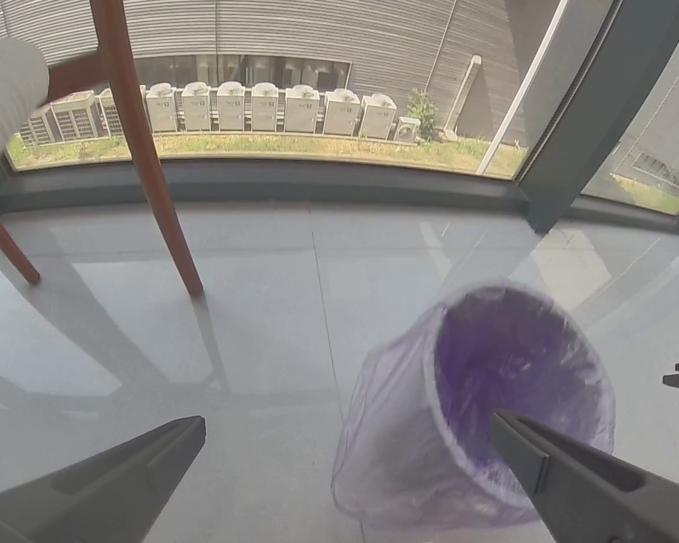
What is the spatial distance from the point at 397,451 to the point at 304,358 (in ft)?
0.850

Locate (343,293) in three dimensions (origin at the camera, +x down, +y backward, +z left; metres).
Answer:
(0.039, -0.556, -0.008)

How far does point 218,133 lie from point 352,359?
533mm

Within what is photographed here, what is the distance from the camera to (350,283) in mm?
570

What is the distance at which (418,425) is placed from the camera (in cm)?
22.2

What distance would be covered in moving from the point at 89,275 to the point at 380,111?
26.53 inches

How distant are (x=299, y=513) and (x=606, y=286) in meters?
0.945

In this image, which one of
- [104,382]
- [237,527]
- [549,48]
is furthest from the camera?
[549,48]

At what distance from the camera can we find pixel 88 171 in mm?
559

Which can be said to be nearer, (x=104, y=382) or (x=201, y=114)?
(x=104, y=382)

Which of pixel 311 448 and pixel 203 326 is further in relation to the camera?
pixel 203 326

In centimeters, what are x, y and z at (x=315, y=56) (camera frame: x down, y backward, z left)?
(-41.0, -51.6, 4.5)

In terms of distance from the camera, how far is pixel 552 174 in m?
0.705

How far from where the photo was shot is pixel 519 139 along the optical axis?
0.717 m

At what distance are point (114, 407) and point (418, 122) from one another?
797 mm

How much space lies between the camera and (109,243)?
0.520m

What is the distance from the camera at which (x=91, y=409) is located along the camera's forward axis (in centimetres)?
35.0

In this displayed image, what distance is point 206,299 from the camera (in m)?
0.497

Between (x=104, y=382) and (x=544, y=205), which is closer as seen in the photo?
(x=104, y=382)

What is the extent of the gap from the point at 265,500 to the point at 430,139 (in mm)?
780

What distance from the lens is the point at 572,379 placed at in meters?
0.279

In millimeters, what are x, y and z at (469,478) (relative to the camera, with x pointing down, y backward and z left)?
(151, -190, -95)

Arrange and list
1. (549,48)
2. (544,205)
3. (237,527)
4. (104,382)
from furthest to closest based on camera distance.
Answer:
(544,205), (549,48), (104,382), (237,527)
